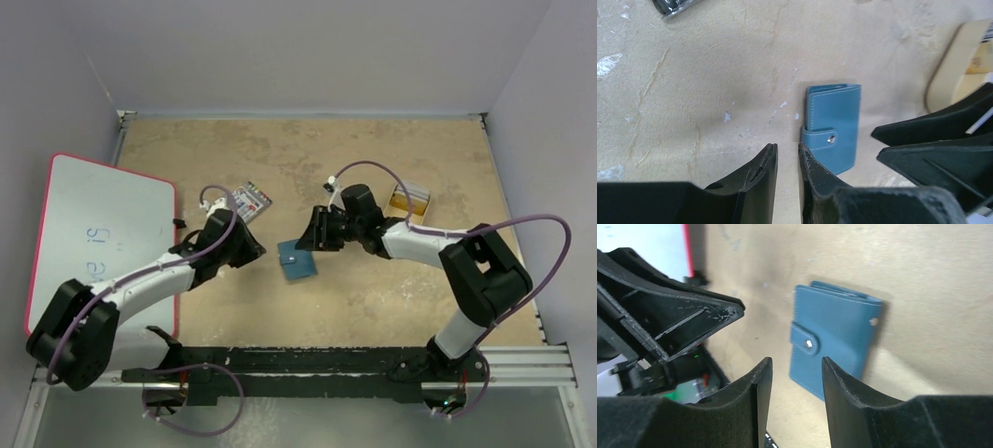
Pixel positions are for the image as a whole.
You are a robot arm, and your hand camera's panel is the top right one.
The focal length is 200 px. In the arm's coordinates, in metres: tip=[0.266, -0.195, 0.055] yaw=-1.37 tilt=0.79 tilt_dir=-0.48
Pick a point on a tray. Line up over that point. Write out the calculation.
Tray: pixel (945, 62)
Where the gripper would land: (761, 129)
Gap right in the image: about 0.336 m
Gap up in the image: about 0.064 m
Image right, in the arm's axes = (cos(yaw), sin(yaw)) = (cos(-1.37), sin(-1.37)) = (0.199, -0.980)
Image up, in the arm's axes = (-sin(yaw), cos(yaw)) = (0.980, 0.199)
Move = gap right * image right + gap up * image up = 0.336 * (0.199, -0.980) + 0.064 * (0.980, 0.199) = (0.130, -0.317) m
New position = tip + move = (0.266, -0.195) + (0.130, -0.317) = (0.396, -0.512) m
Distance to move = sqrt(0.130^2 + (-0.317)^2) = 0.343 m
Lined up before the move (within 0.02 m)? 0.343 >= 0.02, so no
